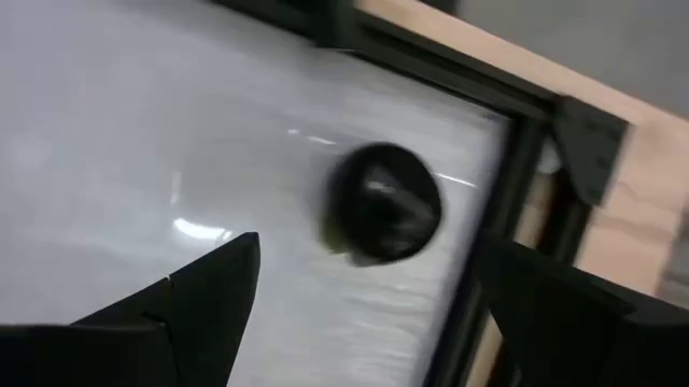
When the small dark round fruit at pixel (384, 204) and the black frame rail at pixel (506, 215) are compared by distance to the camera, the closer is the small dark round fruit.
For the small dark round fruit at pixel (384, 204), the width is 2.2 in.
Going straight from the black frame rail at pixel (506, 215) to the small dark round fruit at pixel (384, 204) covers 3.9 in.
